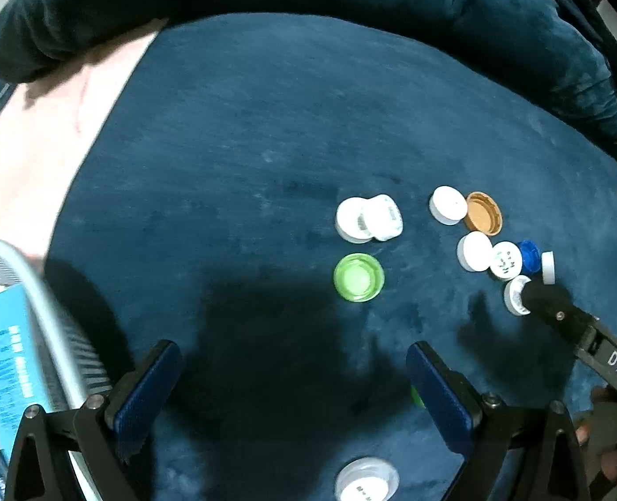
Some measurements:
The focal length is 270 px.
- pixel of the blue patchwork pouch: not found
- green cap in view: yes
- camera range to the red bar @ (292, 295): not found
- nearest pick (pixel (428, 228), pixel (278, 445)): pixel (278, 445)
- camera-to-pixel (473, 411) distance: 58 mm
